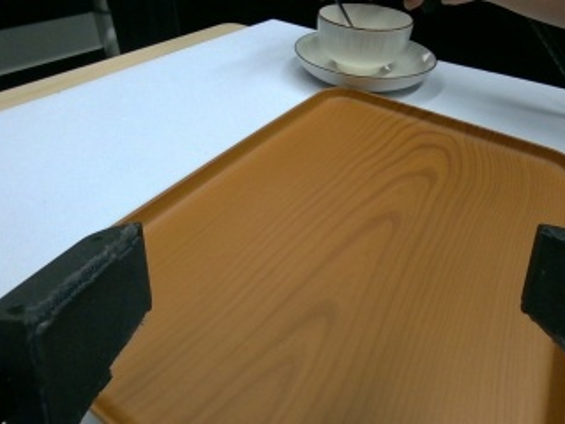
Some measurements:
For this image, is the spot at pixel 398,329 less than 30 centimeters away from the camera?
Yes.

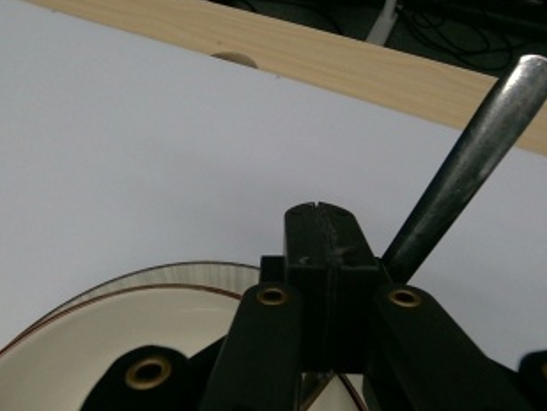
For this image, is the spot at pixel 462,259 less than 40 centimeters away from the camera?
Yes.

